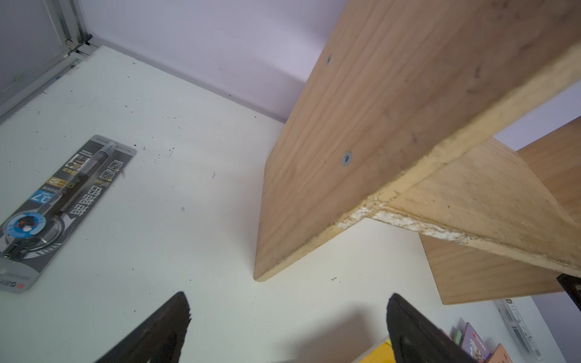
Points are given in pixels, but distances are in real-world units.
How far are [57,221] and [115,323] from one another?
0.124 m

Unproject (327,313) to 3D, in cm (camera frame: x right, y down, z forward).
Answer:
(5.8, 17.5, 29.8)

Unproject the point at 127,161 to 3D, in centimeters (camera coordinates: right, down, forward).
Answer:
(-22.9, -3.3, 29.0)

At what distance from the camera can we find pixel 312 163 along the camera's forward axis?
0.200m

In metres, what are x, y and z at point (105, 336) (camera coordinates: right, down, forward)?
(-0.178, 0.137, 0.197)

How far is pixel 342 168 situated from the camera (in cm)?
15.1

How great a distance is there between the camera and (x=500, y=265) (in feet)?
1.123

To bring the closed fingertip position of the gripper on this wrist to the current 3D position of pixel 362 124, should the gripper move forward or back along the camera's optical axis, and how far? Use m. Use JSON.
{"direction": "forward", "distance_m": 0.046}

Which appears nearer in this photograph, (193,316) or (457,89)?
(457,89)

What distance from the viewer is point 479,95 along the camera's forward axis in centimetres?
8.0

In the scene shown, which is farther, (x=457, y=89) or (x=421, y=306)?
(x=421, y=306)

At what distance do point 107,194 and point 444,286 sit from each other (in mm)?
594

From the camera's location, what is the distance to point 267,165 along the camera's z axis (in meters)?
0.377

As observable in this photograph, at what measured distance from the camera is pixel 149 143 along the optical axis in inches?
12.55

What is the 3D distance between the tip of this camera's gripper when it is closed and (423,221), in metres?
0.108

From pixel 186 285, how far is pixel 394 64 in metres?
0.289

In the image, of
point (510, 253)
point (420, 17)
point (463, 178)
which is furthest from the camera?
point (463, 178)

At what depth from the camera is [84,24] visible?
37.0 centimetres

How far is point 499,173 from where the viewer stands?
0.263m

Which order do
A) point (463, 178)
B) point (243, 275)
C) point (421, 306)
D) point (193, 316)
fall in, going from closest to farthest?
point (463, 178) < point (193, 316) < point (243, 275) < point (421, 306)

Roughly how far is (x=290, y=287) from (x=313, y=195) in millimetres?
173

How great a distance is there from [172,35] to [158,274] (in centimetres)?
39.7

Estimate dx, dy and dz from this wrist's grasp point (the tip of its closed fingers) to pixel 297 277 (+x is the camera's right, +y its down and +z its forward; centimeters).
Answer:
(1.3, 7.9, 21.2)

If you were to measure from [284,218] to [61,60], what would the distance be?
458 mm

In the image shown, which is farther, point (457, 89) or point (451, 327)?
point (451, 327)

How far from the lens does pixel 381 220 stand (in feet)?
0.460

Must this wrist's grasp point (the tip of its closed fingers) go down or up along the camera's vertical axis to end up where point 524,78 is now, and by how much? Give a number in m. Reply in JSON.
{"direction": "up", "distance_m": 0.084}
